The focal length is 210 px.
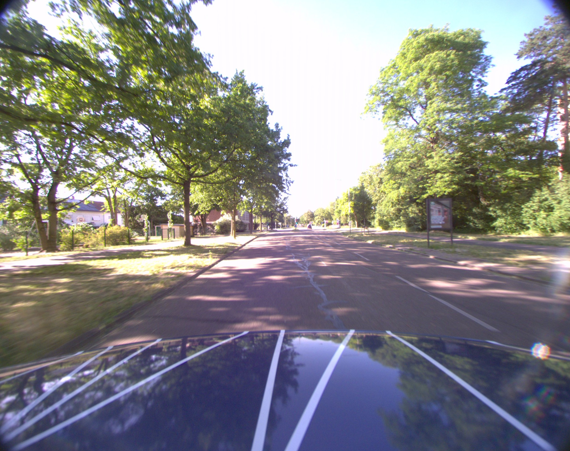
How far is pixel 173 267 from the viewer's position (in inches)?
331

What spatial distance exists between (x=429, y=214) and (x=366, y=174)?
52.9m

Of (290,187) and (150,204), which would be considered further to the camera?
(150,204)

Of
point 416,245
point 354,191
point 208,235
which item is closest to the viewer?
point 416,245

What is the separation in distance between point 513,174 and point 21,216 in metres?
37.9

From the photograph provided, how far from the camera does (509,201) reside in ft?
61.2

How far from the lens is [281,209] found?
74.9 metres

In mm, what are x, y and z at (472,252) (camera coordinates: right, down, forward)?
(9464, 1388, 10497)

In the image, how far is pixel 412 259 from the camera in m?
10.0

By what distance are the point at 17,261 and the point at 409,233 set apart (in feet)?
111

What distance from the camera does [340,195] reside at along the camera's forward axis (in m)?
69.4

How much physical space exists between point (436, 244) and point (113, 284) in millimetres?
17825

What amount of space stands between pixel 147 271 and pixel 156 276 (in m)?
1.20

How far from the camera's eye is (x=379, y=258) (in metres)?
10.1

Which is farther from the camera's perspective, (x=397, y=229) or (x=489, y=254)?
(x=397, y=229)

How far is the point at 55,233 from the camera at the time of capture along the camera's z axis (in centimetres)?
1489

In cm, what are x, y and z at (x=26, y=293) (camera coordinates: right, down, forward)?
(-671, 175, 525)

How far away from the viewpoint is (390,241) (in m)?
17.1

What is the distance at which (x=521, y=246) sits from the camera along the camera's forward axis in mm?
11980

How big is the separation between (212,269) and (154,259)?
3853 millimetres

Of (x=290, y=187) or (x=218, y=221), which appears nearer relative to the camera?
(x=290, y=187)

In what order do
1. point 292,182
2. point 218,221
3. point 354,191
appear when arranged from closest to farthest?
point 292,182 < point 218,221 < point 354,191

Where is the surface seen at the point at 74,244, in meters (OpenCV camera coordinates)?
(-15.76, 1.44, 15.17)
